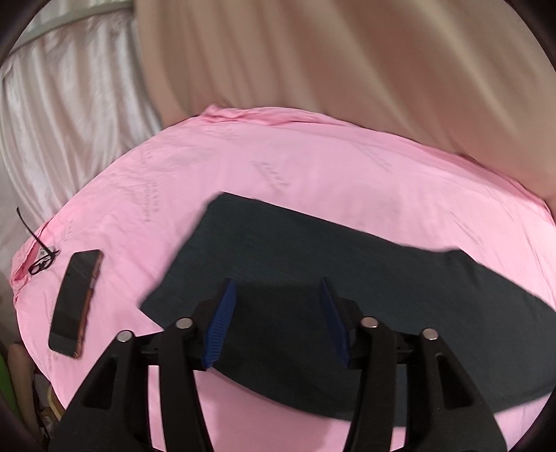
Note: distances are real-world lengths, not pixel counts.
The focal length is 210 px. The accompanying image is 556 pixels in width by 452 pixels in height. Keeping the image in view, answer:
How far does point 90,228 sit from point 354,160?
544 mm

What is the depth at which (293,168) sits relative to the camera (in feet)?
1.23

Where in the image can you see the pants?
(347, 278)

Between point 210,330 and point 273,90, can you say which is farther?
point 273,90

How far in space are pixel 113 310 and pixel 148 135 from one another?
1.806ft

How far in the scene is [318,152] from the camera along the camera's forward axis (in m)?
0.41

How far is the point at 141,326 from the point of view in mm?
199

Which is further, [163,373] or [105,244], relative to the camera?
[105,244]

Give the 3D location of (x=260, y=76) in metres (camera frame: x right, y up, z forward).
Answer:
(-0.039, 0.397, 0.449)

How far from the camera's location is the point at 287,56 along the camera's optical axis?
15.29 inches

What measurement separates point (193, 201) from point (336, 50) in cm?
44.3

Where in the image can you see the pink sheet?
[312, 167]

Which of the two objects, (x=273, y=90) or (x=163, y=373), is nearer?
(x=163, y=373)

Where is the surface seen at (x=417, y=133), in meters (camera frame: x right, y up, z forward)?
(0.349, 0.239, 0.403)

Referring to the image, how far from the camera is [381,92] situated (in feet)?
1.22

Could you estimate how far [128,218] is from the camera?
31.8 cm

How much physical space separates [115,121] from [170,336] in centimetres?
66.1

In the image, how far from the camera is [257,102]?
0.51m

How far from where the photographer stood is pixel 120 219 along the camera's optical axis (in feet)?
1.04
